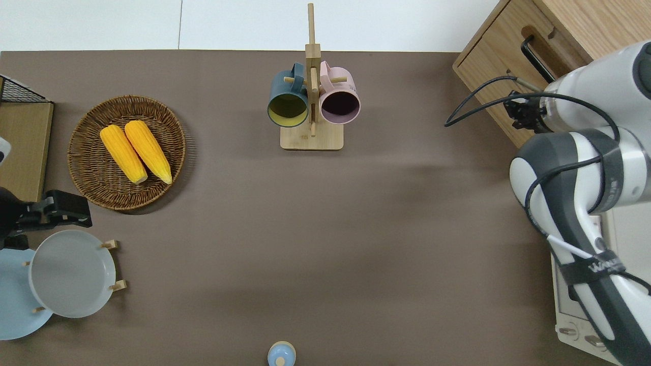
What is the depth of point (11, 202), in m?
0.40
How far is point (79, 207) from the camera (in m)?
0.47
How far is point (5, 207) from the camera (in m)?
0.39
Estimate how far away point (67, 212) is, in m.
0.44
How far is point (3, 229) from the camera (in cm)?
38.4
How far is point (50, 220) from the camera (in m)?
0.45
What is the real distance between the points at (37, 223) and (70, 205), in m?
0.04
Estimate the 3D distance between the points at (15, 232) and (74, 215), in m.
0.06
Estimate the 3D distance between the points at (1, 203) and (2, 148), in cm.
6.8
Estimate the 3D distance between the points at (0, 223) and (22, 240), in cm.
14.9
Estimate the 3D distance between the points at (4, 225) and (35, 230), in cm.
5.7
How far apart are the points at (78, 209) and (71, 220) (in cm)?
2.7
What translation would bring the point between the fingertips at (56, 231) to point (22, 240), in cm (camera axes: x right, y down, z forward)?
-4.0, 1.1, -1.2
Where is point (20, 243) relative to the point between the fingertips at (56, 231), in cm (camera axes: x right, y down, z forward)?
-3.8, 1.5, -1.7
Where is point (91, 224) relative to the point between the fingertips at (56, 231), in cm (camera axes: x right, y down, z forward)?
4.8, -0.9, 0.3
